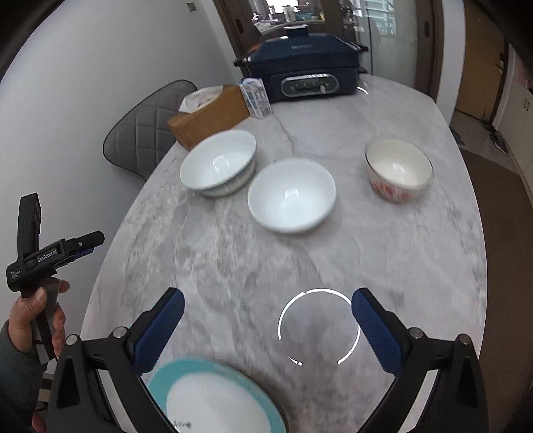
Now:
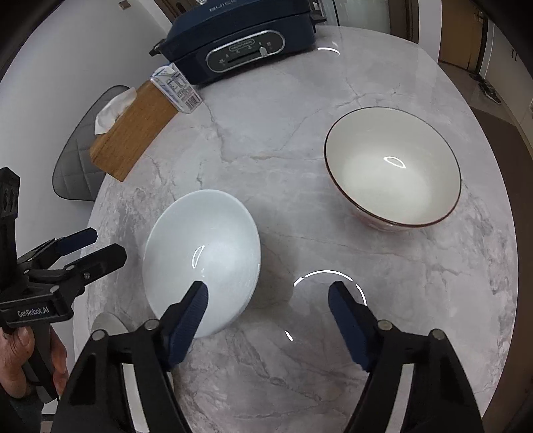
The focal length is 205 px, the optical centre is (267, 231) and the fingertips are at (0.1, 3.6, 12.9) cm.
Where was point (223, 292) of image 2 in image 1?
[299, 216]
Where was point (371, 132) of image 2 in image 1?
[388, 149]
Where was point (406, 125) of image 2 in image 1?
[407, 149]
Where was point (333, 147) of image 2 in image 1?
[369, 153]
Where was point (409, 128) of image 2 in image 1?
[409, 149]
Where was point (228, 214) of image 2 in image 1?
[312, 173]
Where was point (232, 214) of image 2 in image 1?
[315, 173]
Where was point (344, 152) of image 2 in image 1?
[374, 157]
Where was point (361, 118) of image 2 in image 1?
[384, 141]
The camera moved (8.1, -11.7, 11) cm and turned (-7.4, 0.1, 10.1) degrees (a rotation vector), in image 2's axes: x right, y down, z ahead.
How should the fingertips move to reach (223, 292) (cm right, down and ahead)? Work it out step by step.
In image 1: (299, 216)
Lens distortion: small
With the camera's turn undone = (299, 216) rotated by (7.4, -0.1, -10.1) degrees = (294, 184)
Disparity in y = 184 − 292 = -108 px
Pixels from centre = 184 − 231 = -47 px
Depth = (focal length × move down − pixels from centre × move ahead) / disparity = (205 × (-11.7) − (-47) × 11) / (-108) = (-2398.5 − (-517)) / (-108) = -1881.5 / (-108) = 17.4 cm
Right of the camera ≈ -3.9 cm
Down from the camera ≈ 5.4 cm
Offset = (right, down, depth) − fingertips = (-3.9, 5.4, 17.4) − (0.1, 3.6, 12.9) = (-4.0, 1.8, 4.5) cm
Is that point where the fingertips would close? no
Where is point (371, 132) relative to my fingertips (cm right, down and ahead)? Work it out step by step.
In image 1: (388, 149)
Lens distortion: too large to triangulate
Depth ≈ 15.7 cm
Right of the camera ≈ 9.8 cm
Down from the camera ≈ -9.2 cm
Offset = (right, down, depth) − fingertips = (9.8, -9.2, 15.7) − (0.1, 3.6, 12.9) = (9.7, -12.8, 2.8) cm
Is that point where the fingertips would close? no
